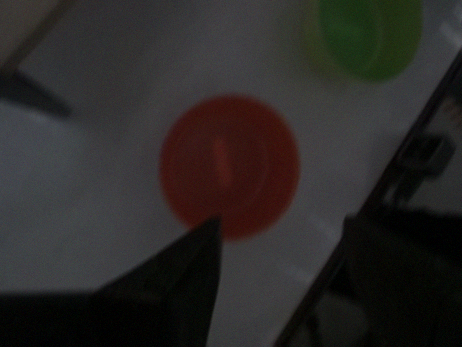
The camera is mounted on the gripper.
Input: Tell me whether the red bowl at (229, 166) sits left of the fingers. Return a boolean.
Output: True
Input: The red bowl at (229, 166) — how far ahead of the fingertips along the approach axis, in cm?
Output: 19.8 cm.
